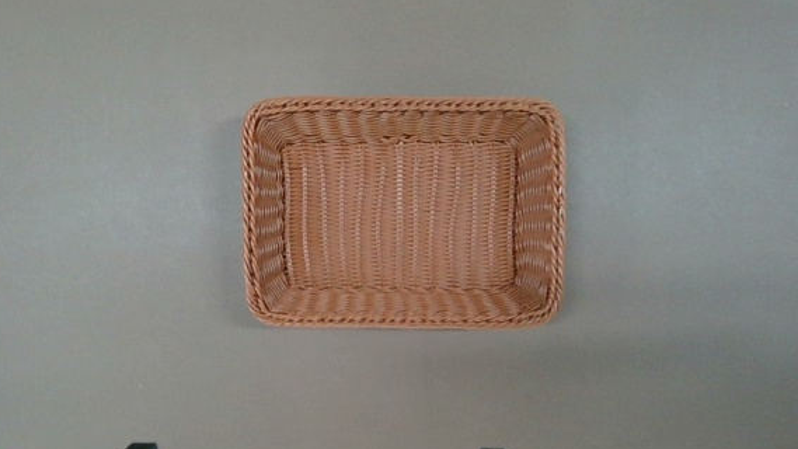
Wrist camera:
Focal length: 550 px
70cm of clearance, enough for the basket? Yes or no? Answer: yes
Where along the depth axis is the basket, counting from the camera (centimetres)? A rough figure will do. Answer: 64cm from the camera.
